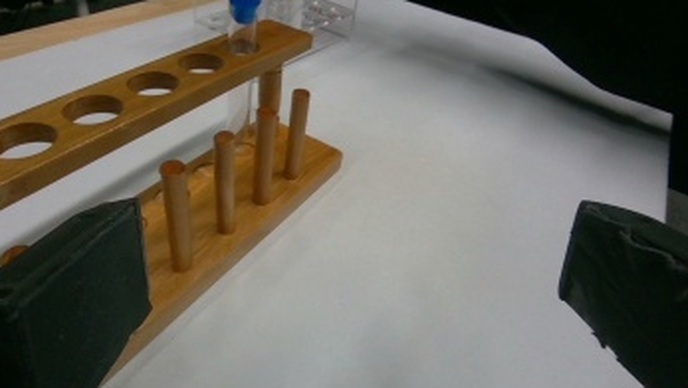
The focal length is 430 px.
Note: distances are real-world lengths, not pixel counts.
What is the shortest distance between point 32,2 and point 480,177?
2.342 meters

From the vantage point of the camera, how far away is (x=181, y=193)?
0.168 m

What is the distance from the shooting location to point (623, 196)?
32.7 cm

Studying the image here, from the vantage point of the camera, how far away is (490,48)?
0.520m

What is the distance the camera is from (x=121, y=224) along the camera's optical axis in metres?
0.074

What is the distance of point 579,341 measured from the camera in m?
0.223

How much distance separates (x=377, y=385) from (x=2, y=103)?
327 mm

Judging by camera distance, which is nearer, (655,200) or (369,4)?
(655,200)

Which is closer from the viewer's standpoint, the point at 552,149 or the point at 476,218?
the point at 476,218

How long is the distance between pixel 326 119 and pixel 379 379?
215 millimetres

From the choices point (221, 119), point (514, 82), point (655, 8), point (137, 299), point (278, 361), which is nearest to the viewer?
point (137, 299)

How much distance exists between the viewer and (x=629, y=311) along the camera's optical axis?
7.4cm

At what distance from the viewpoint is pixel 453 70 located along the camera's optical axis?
1.500ft

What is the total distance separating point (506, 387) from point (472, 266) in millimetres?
71

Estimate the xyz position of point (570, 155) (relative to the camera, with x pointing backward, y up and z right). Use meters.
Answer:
(-0.361, 0.031, 0.182)

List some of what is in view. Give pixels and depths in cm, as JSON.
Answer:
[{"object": "wooden tube rack", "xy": [102, 141], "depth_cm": 15.5}]

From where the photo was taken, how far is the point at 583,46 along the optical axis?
0.394 m

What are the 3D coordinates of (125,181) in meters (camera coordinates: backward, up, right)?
(-0.259, 0.008, -0.136)
